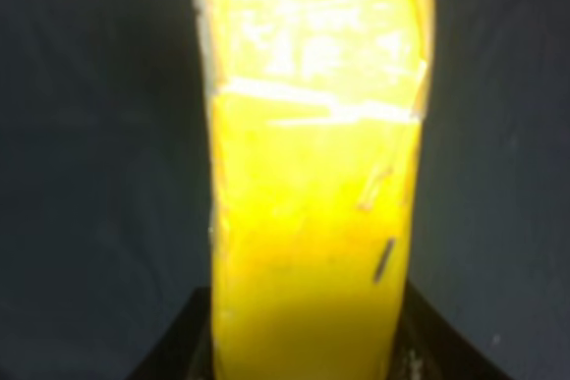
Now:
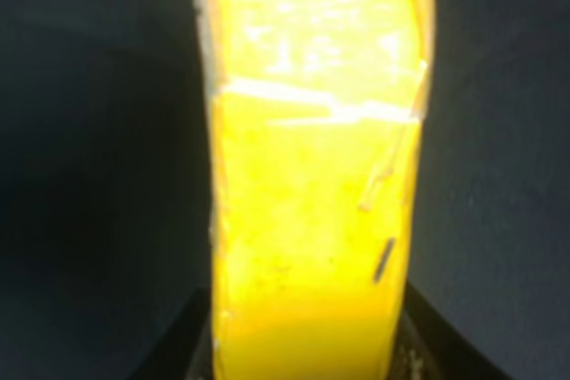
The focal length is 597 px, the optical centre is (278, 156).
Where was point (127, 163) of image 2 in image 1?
[122, 85]
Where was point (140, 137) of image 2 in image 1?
[136, 55]
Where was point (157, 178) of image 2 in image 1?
[157, 103]
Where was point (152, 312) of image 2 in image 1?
[153, 253]
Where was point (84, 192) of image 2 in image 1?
[73, 118]
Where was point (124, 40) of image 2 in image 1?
out of view
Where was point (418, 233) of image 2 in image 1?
[453, 170]
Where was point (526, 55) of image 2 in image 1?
out of view
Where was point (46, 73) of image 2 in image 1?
out of view
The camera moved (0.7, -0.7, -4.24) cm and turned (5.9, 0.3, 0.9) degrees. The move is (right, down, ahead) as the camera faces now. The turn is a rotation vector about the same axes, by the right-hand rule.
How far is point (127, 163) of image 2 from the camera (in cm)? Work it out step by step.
Same point in image 1: (122, 85)
Lens distortion: small
With the camera's turn undone = (122, 85) rotated by (-5.9, -0.3, -0.9) degrees = (119, 149)
Shift in y = 149 - 163 = -14 px
Pixels from centre = 149 - 156 = -7 px
Depth = (focal length * move down - pixels from centre * move ahead) / shift = (597 * (-0.7) - (-7) * (-4.24)) / (-14) = (-417.9 - 29.68) / (-14) = -447.58 / (-14) = 32.0 cm
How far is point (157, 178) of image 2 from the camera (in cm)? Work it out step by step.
Same point in image 1: (157, 103)
Lens distortion: small
With the camera's turn undone = (157, 103) rotated by (-5.9, -0.3, -0.9) degrees = (154, 167)
Shift in y = 167 - 178 = -11 px
Pixels from centre = 167 - 156 = 11 px
Depth = (focal length * move down - pixels from centre * move ahead) / shift = (597 * (-0.7) - 11 * (-4.24)) / (-11) = (-417.9 - (-46.64)) / (-11) = -371.26 / (-11) = 33.8 cm
